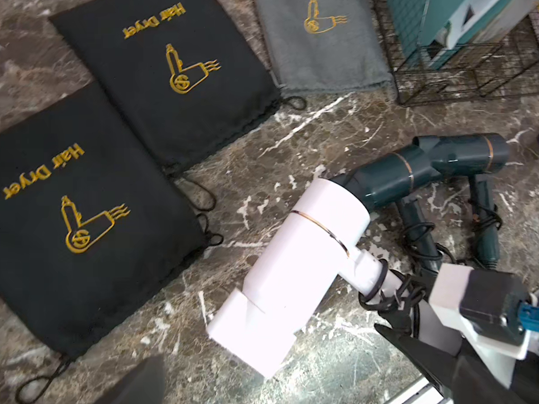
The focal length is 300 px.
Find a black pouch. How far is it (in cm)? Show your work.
Location: (57, 204)
Opposite edges: (3, 132), (131, 313)
Span in pixels = √((131 - 3)² + (313 - 132)²) = 222 px
Physical span ≈ 24.6 cm
Depth = focal length × physical span / span in pixels = 300 × 24.6 / 222 = 33.2 cm
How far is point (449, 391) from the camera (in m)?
0.227
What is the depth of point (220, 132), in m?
0.413
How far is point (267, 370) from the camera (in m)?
0.242
